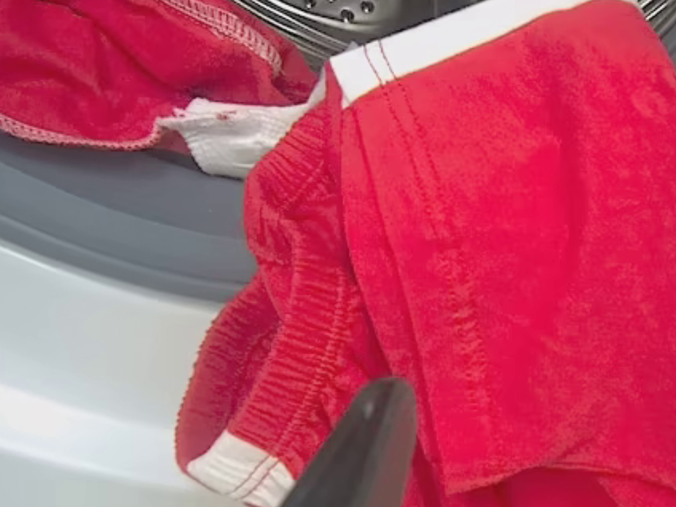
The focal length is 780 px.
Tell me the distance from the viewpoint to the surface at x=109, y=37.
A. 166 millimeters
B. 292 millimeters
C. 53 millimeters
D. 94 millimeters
B
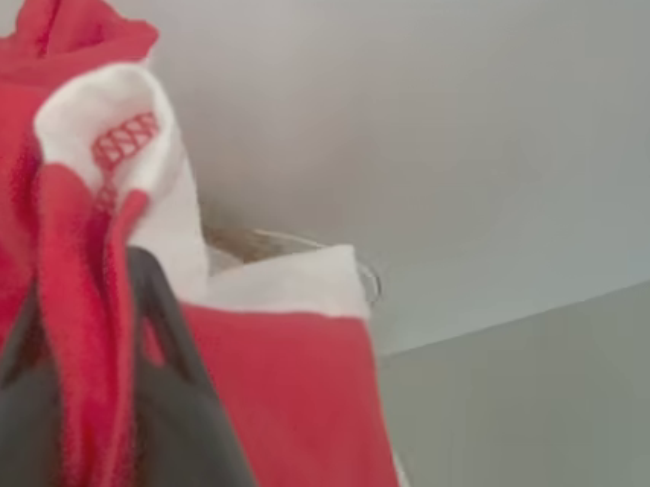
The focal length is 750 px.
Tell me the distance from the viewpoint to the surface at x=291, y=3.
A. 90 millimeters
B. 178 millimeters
B
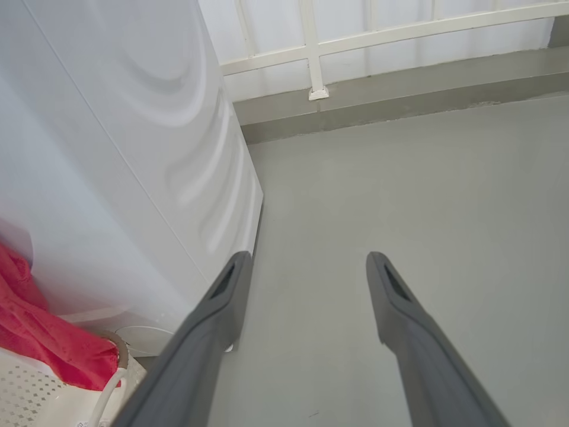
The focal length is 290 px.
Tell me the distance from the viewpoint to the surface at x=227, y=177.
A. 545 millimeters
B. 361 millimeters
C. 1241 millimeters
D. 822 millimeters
A
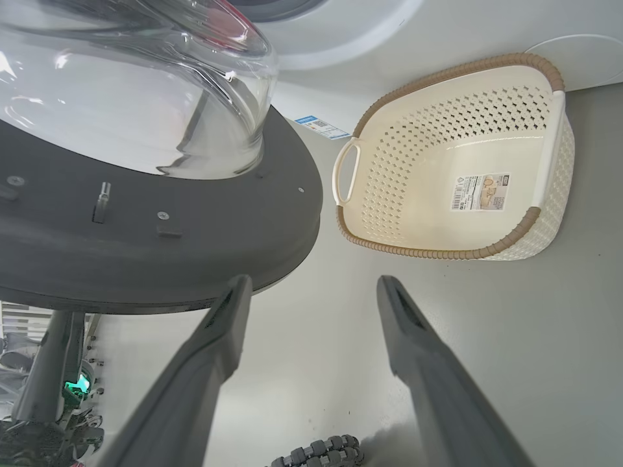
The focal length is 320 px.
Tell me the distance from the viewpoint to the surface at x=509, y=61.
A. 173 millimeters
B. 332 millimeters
B
